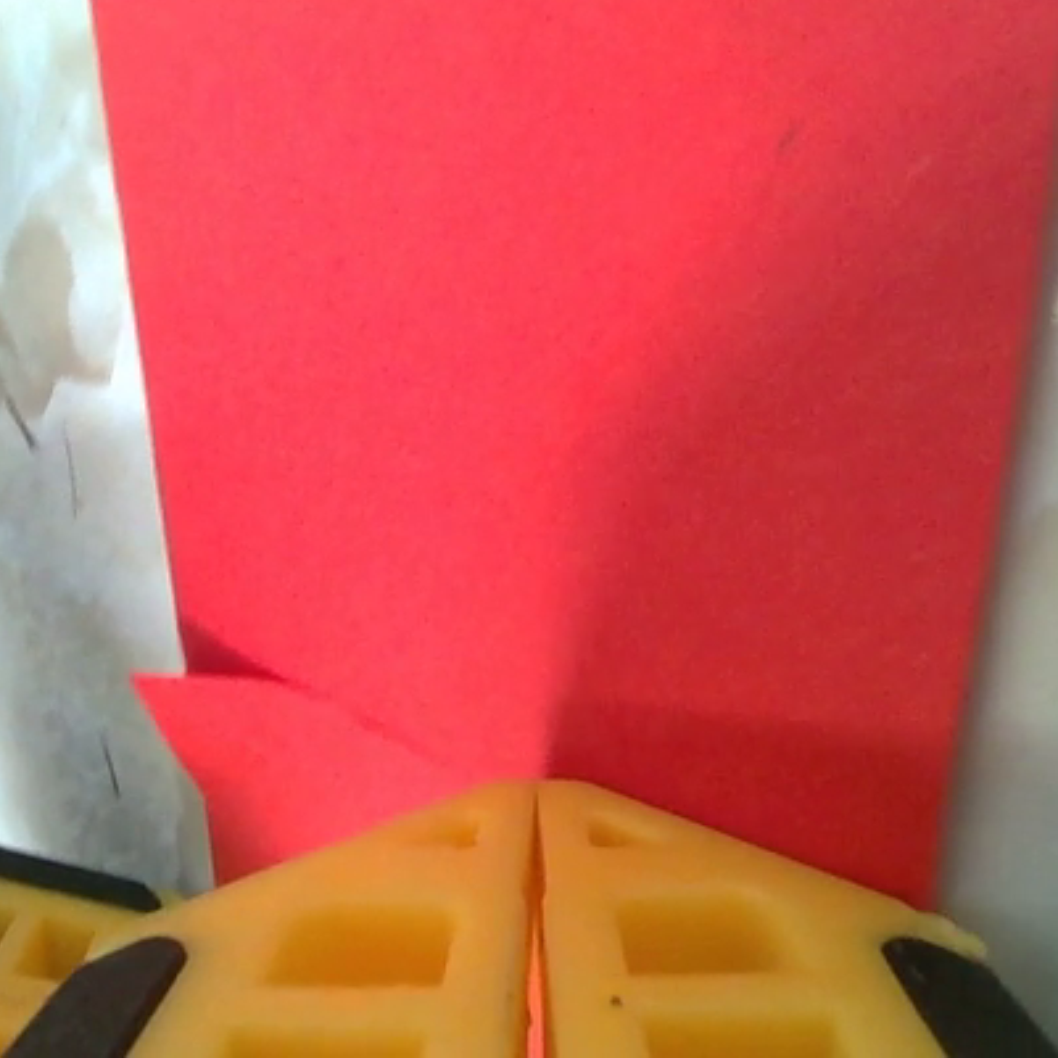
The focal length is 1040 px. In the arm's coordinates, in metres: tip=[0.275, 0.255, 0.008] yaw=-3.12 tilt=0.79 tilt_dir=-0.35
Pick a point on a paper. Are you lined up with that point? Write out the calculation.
Paper: at (589, 265)
Spot straight below the gripper: (553, 822)
Offset right in the picture ≈ 0.005 m
Offset up in the picture ≈ 0.051 m
Picture right, in the arm's axes = (cos(yaw), sin(yaw)) = (cos(-3.12), sin(-3.12)) = (-1.000, -0.022)
Picture up, in the arm's axes = (-sin(yaw), cos(yaw)) = (0.022, -1.000)
Move = offset right · picture right + offset up · picture up = 0.005 · (-1.000, -0.022) + 0.051 · (0.022, -1.000) = (-0.004, -0.051) m
Goal = tip + move = (0.275, 0.255) + (-0.004, -0.051) = (0.271, 0.204) m
Length of the move = √((-0.004)² + (-0.051)²) = 0.051 m
Lined up (within 0.02 m)? 0.051 ≥ 0.02, so no
